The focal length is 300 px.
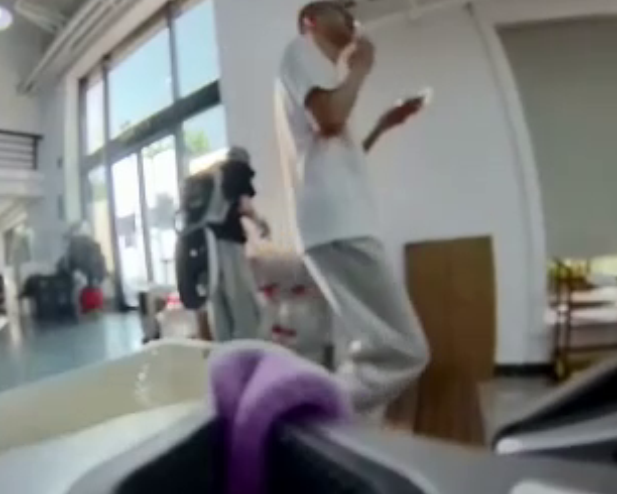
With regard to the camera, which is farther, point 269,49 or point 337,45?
point 269,49

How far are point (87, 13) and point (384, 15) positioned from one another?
4.27 meters

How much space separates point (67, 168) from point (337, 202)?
17.299 ft

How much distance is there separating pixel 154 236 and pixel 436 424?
3.57 m

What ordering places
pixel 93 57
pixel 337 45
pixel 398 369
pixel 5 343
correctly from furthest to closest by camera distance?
pixel 93 57
pixel 5 343
pixel 337 45
pixel 398 369

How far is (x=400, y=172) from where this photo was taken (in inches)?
86.58

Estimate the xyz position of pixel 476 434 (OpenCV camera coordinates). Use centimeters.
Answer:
(85.4, 88.2, 130.5)

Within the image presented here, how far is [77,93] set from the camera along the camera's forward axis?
4.13 metres

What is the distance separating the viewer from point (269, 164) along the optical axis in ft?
8.30

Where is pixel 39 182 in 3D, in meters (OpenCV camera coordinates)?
(-4.878, -1.270, 4.154)

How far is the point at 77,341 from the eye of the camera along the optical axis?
2489 mm

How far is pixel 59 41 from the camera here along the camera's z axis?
3.32m

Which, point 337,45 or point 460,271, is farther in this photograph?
point 460,271

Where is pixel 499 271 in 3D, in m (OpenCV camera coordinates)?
(1.308, 0.156, 2.009)

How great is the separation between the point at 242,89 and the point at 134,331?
9.207ft

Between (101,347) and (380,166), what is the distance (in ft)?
9.56

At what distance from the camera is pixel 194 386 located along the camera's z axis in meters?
0.46

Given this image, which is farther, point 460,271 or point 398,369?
point 460,271

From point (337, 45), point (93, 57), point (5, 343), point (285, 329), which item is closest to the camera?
point (337, 45)

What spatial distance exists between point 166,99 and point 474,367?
14.145ft

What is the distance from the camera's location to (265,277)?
2.35 metres

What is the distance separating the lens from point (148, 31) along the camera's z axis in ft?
11.52

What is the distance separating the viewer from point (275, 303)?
198.0cm
